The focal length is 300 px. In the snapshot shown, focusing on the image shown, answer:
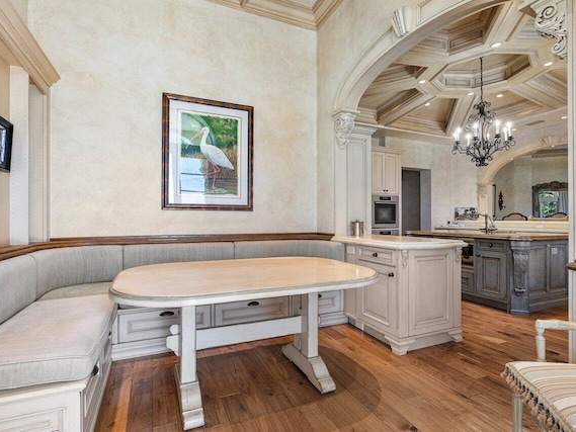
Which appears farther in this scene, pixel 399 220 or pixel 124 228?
pixel 399 220

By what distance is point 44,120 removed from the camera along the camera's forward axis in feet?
8.28

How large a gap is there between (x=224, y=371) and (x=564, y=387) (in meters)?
1.91

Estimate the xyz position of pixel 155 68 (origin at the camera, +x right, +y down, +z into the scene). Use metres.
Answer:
(-1.33, -1.48, 3.04)

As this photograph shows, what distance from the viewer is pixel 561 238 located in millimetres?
3709

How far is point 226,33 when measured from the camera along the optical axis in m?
3.34

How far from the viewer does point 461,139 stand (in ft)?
22.3

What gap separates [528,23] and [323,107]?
232 centimetres

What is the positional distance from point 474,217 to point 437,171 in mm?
1250

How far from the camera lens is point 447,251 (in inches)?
106

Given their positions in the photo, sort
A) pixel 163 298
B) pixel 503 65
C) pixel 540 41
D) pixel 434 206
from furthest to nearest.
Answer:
pixel 434 206 > pixel 503 65 > pixel 540 41 > pixel 163 298

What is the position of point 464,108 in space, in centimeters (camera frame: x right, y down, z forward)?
(333, -203, 574)

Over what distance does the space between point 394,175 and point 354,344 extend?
353cm

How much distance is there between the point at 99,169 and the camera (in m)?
2.83

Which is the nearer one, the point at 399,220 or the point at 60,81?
the point at 60,81

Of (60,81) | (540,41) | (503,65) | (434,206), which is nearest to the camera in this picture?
(60,81)

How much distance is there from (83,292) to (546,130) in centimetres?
854

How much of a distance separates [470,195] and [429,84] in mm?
3722

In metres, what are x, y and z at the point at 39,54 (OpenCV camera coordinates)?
(-1.84, -1.20, 2.25)

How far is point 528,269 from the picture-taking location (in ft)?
11.5

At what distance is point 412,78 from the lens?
14.4ft

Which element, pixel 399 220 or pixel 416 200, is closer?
pixel 399 220

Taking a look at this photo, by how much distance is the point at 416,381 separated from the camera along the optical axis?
2.06 meters
